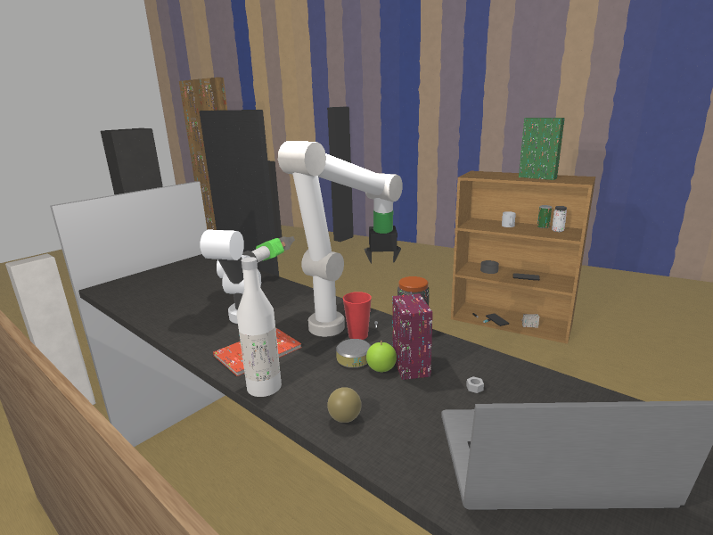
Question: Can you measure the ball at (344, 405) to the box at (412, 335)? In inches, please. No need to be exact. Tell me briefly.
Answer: Just about 9 inches.

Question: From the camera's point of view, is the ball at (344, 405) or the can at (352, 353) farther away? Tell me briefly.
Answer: The can is farther.

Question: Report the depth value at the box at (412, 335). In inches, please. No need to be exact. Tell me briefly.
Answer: Approximately 38 inches.

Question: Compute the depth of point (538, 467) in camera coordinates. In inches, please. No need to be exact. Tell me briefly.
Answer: About 25 inches from the camera.

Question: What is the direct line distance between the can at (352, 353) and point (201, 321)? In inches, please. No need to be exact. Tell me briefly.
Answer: I'd say 20 inches.

